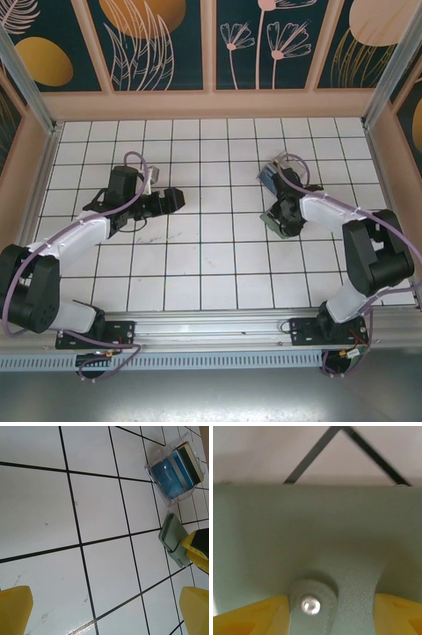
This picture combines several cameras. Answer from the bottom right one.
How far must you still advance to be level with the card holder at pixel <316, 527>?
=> About 0.4 inches.
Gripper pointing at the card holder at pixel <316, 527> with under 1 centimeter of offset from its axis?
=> Nope.
